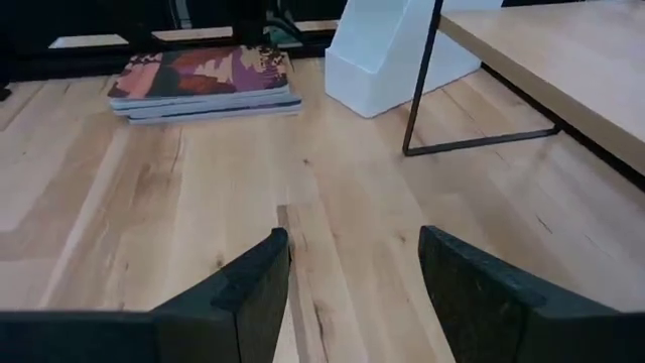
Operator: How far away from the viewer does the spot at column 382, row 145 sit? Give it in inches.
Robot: 14.8 in
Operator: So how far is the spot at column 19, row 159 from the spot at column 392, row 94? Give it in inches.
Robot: 17.1 in
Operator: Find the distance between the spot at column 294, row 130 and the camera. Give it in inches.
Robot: 15.6 in
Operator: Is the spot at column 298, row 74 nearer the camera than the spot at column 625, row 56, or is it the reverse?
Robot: The spot at column 625, row 56
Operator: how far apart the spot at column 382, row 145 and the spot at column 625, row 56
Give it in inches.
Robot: 8.4 in
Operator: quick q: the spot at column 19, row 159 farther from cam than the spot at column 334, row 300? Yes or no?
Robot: Yes
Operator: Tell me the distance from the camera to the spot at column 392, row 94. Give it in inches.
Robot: 16.5 in
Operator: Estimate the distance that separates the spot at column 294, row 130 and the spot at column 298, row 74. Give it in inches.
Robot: 6.0 in
